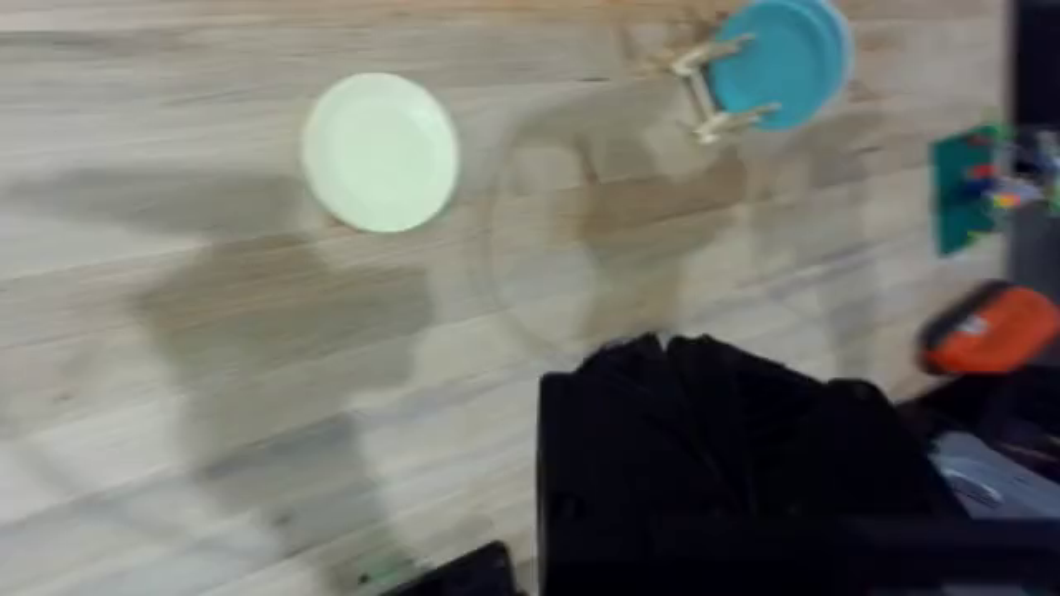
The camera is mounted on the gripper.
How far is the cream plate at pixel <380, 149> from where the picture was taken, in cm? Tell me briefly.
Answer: The camera is separated from the cream plate at pixel <380, 149> by 44.6 cm.
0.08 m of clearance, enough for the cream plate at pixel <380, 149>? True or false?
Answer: False.
